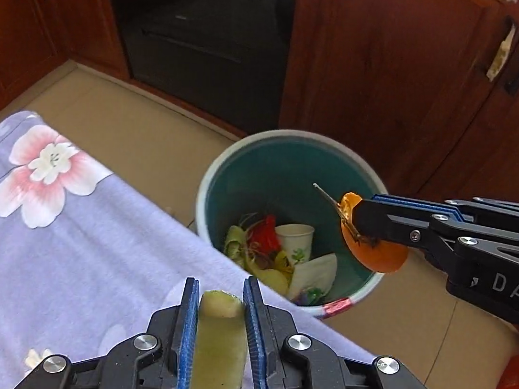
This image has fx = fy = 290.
<question>distance from camera to the teal trash bin at [268, 172]? Answer in inches. Roughly is fine.</question>
<answer>16</answer>
<question>distance from camera to the white paper cup at [295, 237]? Answer in inches. Roughly is fine.</question>
<answer>18</answer>
<question>Would the white paper cup at [295, 237] make it through a 1 inch-wide passage? Yes or no?</question>
<answer>No.</answer>
<question>Report the point-to-point distance between the white paper cup at [295, 237] and the teal trash bin at [268, 172]. Answer in inches. Roughly is fine.</question>
<answer>5</answer>
